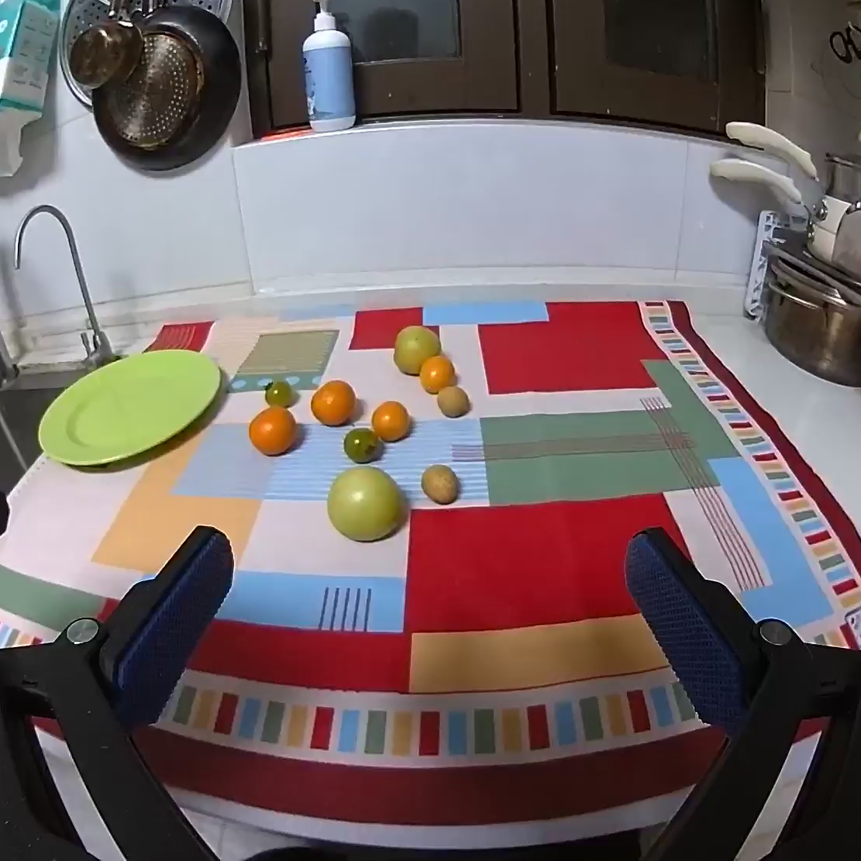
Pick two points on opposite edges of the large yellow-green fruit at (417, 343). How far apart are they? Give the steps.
Actual size ~ 5.0 cm
Opposite edges: (396, 364), (432, 330)
Size in the image = sqrt((432 - 396)**2 + (364 - 330)**2) = 50 px
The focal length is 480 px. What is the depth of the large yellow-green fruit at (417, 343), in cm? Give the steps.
Distance from the camera = focal length * actual size / size in the image = 480 * 5.0 / 50 = 48.0 cm
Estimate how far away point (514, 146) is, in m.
0.53
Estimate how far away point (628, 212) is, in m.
0.56
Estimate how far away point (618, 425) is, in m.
0.40
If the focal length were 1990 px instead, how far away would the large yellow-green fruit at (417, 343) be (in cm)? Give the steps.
Distance from the camera = focal length * actual size / size in the image = 1990 * 5.0 / 50 = 199.0 cm
